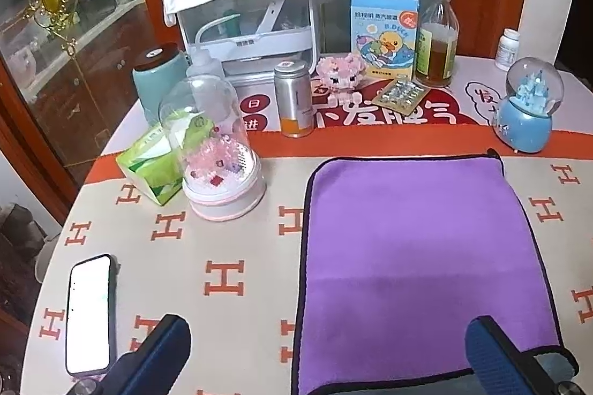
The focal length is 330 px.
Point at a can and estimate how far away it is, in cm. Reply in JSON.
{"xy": [292, 81], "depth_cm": 42.1}
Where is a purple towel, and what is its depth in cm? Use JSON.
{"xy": [413, 247], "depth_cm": 36.3}
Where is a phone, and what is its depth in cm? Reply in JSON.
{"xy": [89, 327], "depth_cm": 30.8}
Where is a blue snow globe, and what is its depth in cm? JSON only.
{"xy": [533, 85], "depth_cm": 39.6}
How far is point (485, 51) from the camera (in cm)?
67.8
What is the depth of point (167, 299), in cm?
34.1
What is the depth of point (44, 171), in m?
0.92
